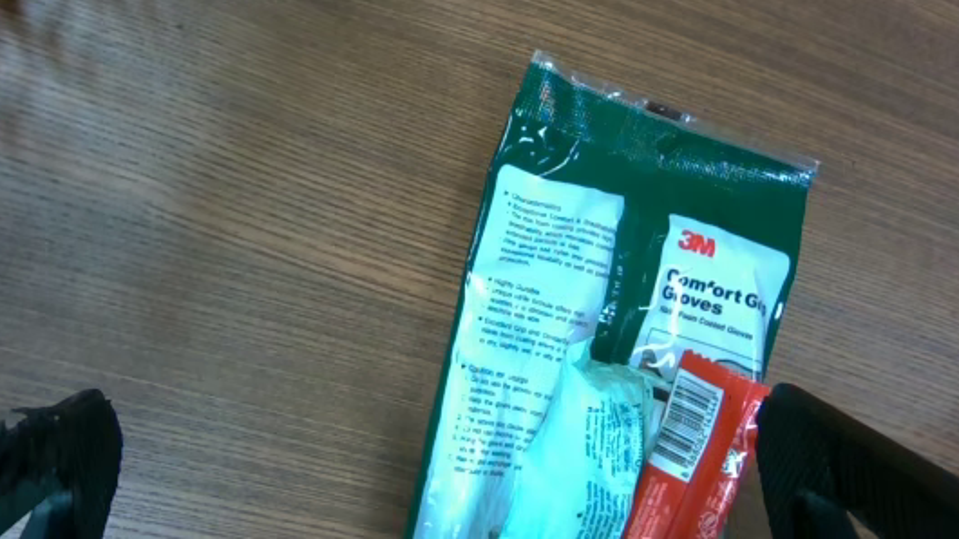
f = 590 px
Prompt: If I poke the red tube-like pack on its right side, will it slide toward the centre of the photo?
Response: yes

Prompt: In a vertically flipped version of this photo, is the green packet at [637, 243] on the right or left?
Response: right

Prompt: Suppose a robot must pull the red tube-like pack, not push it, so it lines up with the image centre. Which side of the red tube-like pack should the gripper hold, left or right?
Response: left

